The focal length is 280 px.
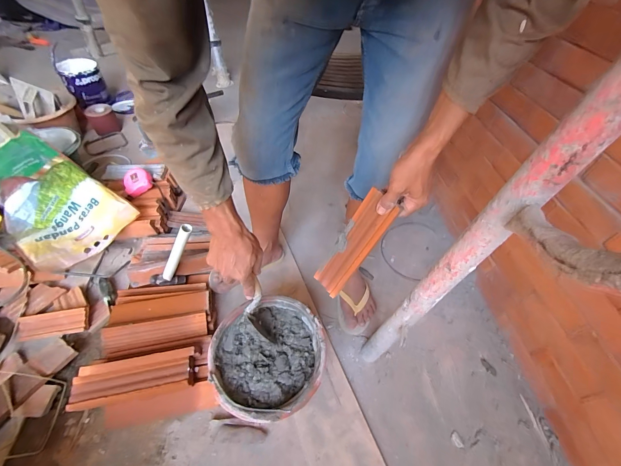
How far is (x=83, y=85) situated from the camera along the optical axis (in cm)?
131.6

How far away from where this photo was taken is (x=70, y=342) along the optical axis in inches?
27.32

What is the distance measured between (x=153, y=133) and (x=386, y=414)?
74.1 cm

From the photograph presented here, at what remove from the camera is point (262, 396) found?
552 mm

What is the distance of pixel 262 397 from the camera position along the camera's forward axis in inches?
21.70

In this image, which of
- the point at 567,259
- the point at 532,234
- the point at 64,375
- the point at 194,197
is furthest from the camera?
the point at 64,375

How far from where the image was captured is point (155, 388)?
0.590 m

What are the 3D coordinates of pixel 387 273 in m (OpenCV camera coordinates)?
(0.257, 0.136, 0.913)

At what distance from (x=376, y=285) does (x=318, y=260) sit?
208 millimetres

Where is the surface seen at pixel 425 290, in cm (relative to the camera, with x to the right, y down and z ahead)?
(18.8, 9.4, 45.2)

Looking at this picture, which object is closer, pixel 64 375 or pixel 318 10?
pixel 318 10

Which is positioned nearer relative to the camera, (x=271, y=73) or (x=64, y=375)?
(x=271, y=73)

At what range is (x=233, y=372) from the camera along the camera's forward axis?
0.578 meters

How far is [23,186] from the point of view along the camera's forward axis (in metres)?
0.784

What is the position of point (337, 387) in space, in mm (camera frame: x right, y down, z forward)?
(68, 380, 675)

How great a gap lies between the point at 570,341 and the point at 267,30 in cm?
87.6

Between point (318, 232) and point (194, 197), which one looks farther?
point (318, 232)

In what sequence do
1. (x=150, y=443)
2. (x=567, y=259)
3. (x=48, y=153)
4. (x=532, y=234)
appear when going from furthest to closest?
(x=48, y=153)
(x=150, y=443)
(x=532, y=234)
(x=567, y=259)

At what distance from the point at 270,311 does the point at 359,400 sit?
30.3 cm

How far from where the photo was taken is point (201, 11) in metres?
0.299

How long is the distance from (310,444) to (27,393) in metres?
0.624

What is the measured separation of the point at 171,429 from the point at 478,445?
2.271 ft

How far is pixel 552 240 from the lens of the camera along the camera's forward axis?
21.5cm
